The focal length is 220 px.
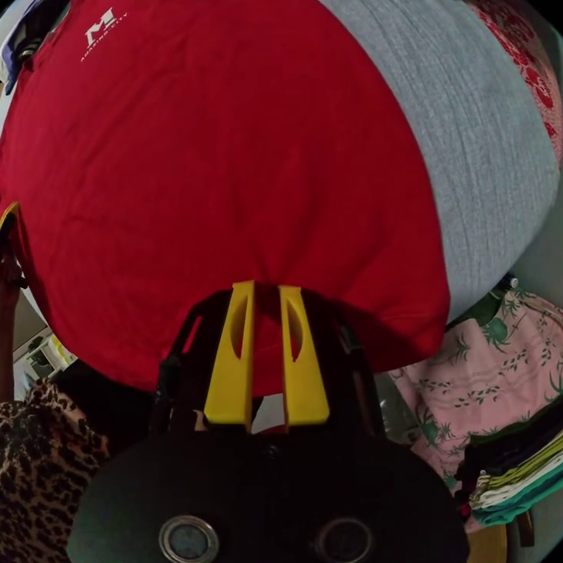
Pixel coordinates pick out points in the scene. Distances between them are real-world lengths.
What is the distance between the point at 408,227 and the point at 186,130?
0.181 meters

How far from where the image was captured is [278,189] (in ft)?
0.482

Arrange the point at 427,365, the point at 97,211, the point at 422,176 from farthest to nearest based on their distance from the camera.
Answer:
1. the point at 427,365
2. the point at 97,211
3. the point at 422,176

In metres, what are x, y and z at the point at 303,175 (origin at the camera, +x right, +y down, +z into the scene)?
(0.016, -0.073, 0.141)

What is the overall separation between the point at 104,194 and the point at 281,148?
18.2 centimetres

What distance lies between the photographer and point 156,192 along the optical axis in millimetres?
160

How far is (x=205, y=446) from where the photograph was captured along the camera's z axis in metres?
0.043

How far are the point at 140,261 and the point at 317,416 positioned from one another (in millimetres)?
208

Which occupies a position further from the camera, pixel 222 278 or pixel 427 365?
pixel 427 365

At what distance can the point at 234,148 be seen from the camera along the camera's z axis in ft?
0.460

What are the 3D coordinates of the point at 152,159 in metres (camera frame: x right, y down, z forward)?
(-0.108, -0.106, 0.149)

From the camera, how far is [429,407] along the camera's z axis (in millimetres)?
498

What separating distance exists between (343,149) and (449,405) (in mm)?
680

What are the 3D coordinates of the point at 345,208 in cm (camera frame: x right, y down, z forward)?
(4.5, -5.0, 14.3)

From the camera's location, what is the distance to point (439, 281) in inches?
5.57

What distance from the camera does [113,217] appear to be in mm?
174

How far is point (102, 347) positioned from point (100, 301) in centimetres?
9.3

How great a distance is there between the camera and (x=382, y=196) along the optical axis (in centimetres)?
13.4

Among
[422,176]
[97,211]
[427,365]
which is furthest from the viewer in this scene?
[427,365]

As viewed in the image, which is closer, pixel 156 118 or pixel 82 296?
pixel 156 118

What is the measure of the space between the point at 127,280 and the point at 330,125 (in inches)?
9.32

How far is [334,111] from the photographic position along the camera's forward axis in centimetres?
12.0
